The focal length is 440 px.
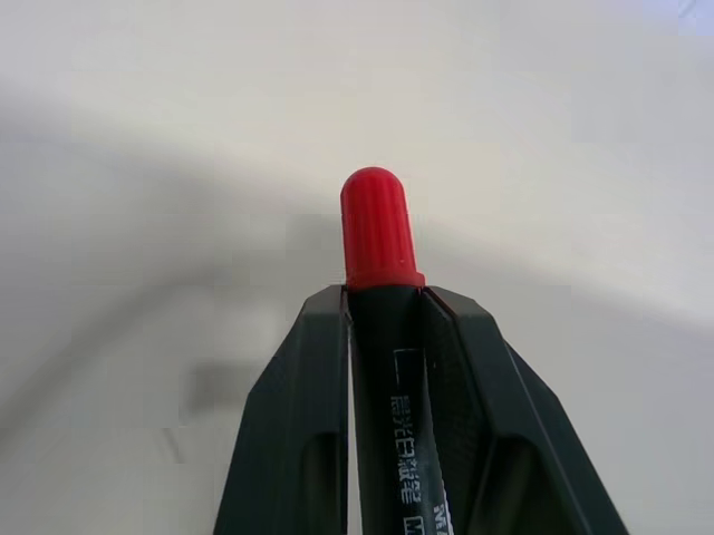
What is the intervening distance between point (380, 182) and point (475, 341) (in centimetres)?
5.0

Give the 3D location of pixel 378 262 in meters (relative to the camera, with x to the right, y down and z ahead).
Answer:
(0.005, -0.001, 0.098)

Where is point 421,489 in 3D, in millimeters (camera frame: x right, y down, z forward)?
(12, 42, 83)

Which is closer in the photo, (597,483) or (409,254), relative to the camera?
(597,483)

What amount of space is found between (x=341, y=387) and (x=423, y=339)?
3.2 centimetres

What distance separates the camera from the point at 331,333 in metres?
0.073

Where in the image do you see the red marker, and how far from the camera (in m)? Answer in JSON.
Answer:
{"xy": [379, 322], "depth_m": 0.093}

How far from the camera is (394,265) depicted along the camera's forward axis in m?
0.097

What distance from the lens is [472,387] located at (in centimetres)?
6.4

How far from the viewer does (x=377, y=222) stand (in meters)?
0.102

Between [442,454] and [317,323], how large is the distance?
1.30 inches

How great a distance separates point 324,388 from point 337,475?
0.012 m

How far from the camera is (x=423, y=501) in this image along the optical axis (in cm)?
8.2

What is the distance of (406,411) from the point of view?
0.087 meters

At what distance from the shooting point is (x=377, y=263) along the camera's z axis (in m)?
0.098

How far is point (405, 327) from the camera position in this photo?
0.093 metres
